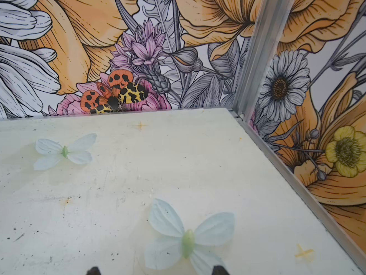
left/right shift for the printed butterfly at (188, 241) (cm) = right: 3.6
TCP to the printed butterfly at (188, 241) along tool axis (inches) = 3.3
